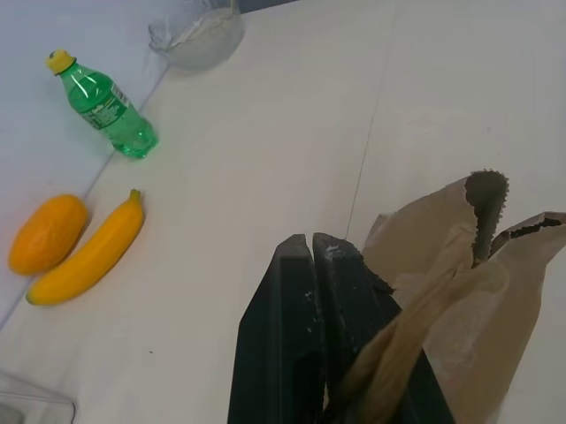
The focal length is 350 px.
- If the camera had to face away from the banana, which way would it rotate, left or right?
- Right.
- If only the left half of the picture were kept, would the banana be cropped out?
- No.
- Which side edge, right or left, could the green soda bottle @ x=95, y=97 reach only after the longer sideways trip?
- Right.
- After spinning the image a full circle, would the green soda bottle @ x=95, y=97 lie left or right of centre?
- Left.
